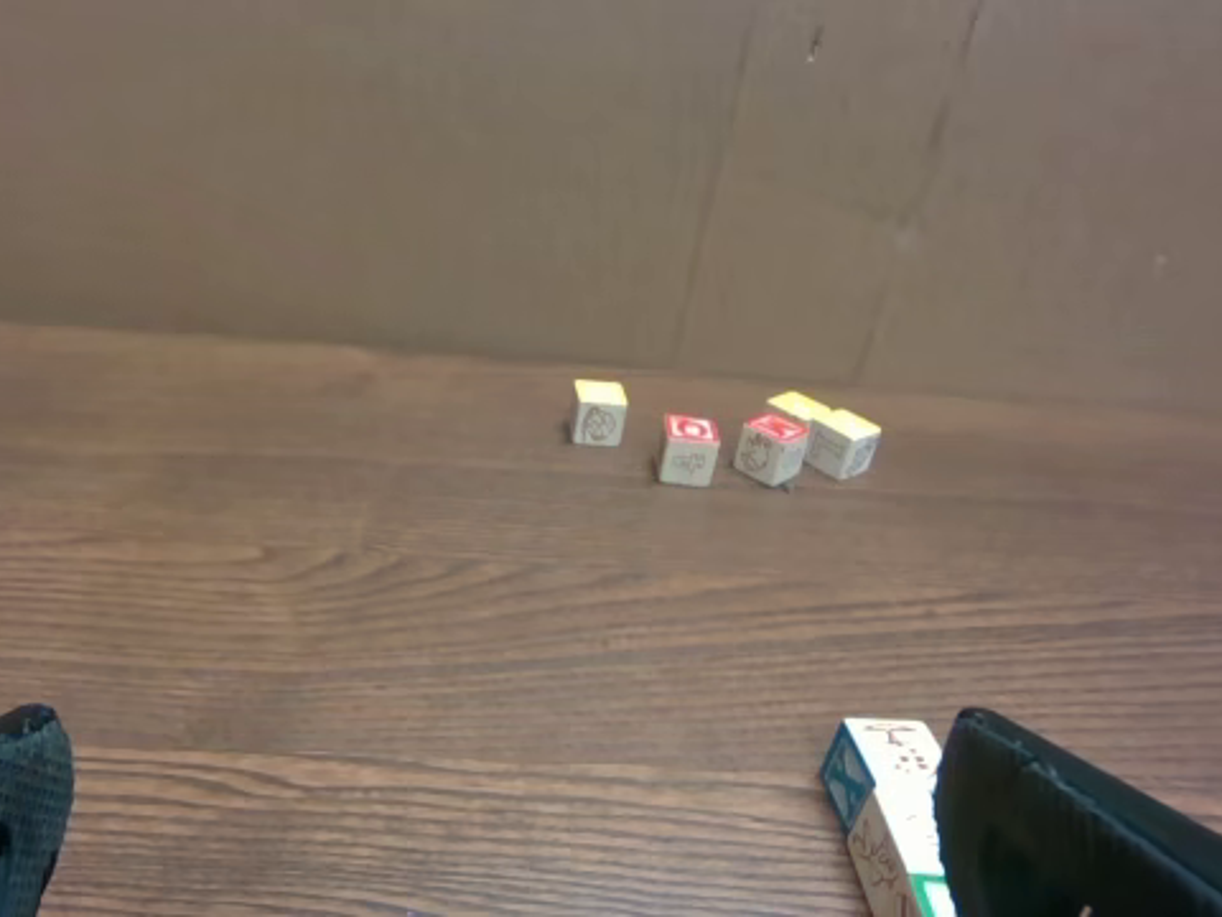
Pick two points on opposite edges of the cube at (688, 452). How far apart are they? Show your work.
Real size ≈ 3.9 cm
Edges: (684, 485), (693, 420)
Size in the image = sqrt((693 - 684)^2 + (485 - 420)^2) = 66 px
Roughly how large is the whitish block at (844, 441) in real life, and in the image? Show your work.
Real size ≈ 4.0 cm
Edges: (828, 474), (857, 415)
Size in the image = sqrt((857 - 828)^2 + (474 - 415)^2) = 66 px
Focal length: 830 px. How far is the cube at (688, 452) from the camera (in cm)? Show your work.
Depth = focal length * real size / size in the image = 830 * 3.9 / 66 = 49.0 cm
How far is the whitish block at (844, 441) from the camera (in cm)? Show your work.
Depth = focal length * real size / size in the image = 830 * 4.0 / 66 = 50.3 cm
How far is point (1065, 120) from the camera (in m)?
0.545
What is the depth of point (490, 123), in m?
0.541
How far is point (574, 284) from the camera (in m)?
0.595
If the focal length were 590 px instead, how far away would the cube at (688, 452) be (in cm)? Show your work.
Depth = focal length * real size / size in the image = 590 * 3.9 / 66 = 34.9 cm
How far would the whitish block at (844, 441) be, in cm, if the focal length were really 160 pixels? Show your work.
Depth = focal length * real size / size in the image = 160 * 4.0 / 66 = 9.7 cm
